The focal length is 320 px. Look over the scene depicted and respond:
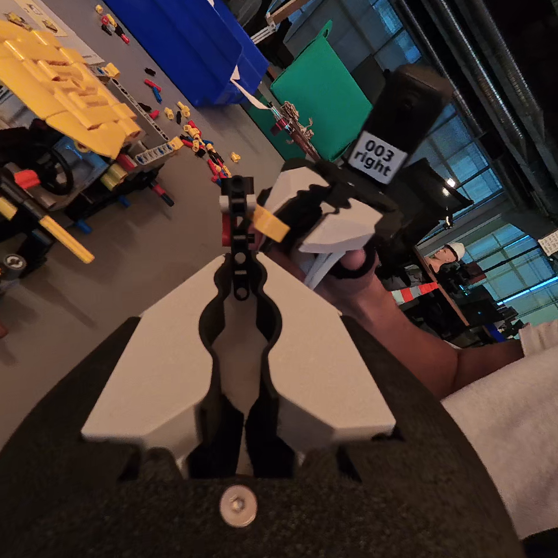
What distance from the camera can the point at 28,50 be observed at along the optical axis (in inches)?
4.77

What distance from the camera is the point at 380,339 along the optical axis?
0.38 m

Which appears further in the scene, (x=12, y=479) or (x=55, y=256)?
(x=55, y=256)

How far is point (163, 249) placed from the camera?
0.23 meters

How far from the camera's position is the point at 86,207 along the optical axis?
0.532ft

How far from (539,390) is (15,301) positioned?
0.39m

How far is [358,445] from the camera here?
64 mm

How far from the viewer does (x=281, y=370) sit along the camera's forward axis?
3.07 inches

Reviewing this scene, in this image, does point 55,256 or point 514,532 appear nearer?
point 514,532

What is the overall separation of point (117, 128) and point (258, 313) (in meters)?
0.11

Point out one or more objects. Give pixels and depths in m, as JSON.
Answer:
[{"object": "black beam", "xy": [239, 234], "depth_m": 0.140}]

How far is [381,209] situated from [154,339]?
7.98 inches

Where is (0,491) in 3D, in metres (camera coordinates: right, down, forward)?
(-0.048, 0.037, 0.049)

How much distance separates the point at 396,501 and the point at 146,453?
0.04 m

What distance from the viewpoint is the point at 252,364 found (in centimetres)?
23.6

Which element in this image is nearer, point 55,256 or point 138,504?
point 138,504

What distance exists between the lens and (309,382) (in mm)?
76

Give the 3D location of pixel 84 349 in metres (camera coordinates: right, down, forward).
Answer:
(-0.093, 0.034, 0.140)
